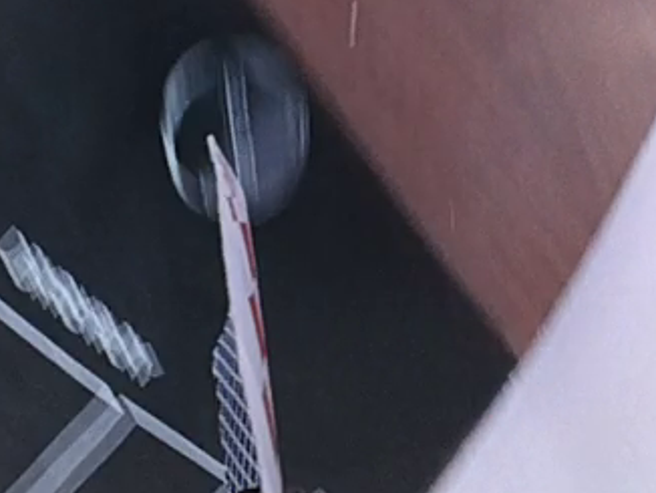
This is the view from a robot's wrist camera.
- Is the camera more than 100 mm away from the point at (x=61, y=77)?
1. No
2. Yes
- 2
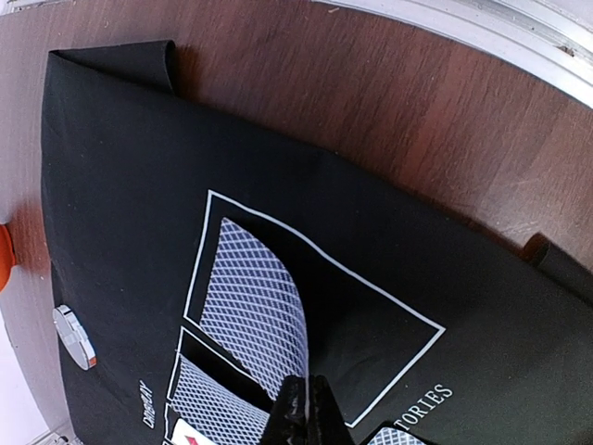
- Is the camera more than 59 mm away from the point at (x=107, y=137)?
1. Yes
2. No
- 1
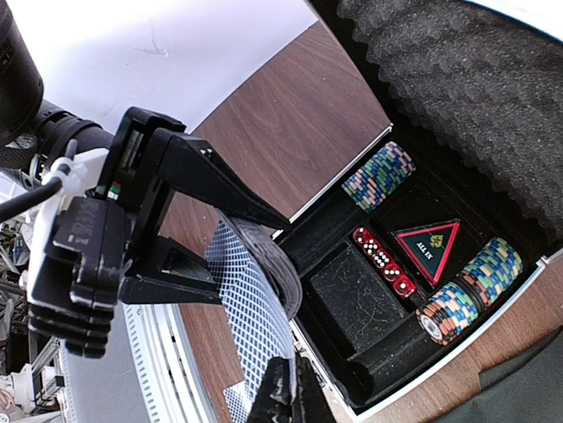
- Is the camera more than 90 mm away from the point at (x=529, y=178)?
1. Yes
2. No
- 1
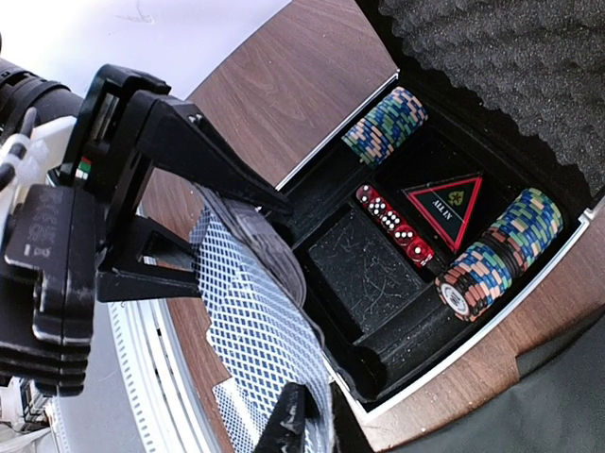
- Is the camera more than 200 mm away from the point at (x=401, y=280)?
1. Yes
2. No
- 1
